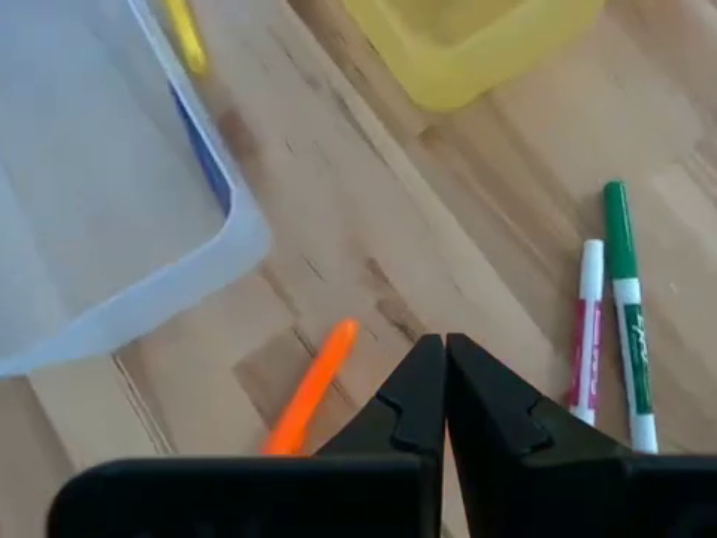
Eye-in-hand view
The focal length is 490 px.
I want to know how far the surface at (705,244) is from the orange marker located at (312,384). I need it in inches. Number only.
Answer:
7.7
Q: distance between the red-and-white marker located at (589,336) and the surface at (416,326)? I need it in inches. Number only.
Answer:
3.1
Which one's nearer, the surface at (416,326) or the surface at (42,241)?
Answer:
surface at (416,326)
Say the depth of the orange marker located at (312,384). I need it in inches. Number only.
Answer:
8.9
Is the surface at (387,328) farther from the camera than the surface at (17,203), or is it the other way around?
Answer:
surface at (17,203)
